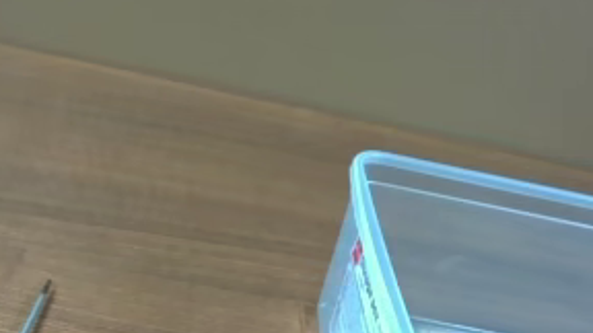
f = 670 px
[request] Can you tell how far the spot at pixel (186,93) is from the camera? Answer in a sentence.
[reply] In this image, the depth of the spot at pixel (186,93) is roughly 23.2 inches.
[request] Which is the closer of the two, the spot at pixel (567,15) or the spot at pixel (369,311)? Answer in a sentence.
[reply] For the spot at pixel (567,15) versus the spot at pixel (369,311), closer to the camera is the spot at pixel (369,311).
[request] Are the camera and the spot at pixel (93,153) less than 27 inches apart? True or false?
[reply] True
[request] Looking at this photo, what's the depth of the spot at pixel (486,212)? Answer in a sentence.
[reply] The estimated depth of the spot at pixel (486,212) from the camera is 14.5 inches.
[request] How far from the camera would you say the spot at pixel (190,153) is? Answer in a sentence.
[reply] From the viewpoint of this photo, the spot at pixel (190,153) is 19.7 inches away.
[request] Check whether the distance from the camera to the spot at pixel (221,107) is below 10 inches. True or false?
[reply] False
